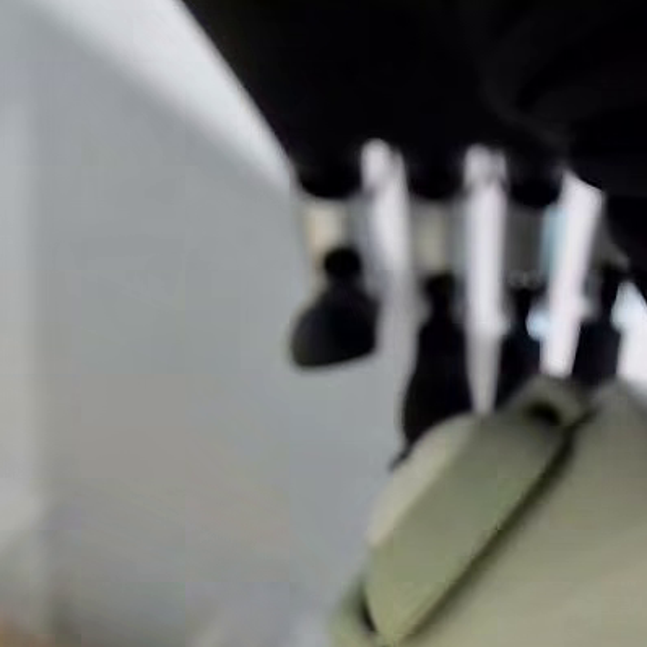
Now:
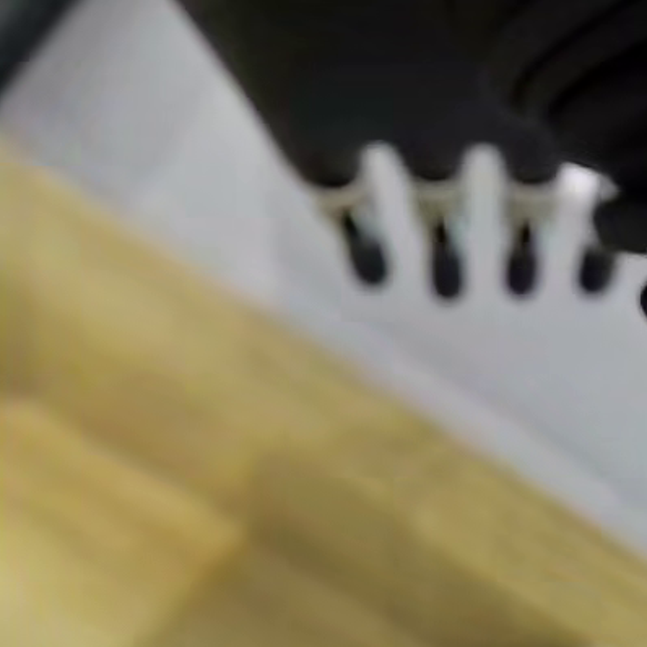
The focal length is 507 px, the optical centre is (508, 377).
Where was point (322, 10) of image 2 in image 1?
on the gripper
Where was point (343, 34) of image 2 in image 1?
on the gripper
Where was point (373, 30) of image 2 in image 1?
on the gripper
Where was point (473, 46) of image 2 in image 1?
on the gripper
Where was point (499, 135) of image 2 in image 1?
on the gripper
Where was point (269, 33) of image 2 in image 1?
on the gripper
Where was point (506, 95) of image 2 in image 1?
on the gripper
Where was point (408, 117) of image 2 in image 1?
on the gripper
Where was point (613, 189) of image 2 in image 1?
on the gripper
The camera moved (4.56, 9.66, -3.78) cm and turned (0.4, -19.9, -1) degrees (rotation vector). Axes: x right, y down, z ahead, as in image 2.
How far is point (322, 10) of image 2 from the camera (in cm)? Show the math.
Same point in image 1: it moves with the camera, so can't triangulate
Estimated depth ≈ 6.8 cm
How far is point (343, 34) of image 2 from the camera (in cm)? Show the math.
Same point in image 1: it moves with the camera, so can't triangulate
Estimated depth ≈ 7.1 cm
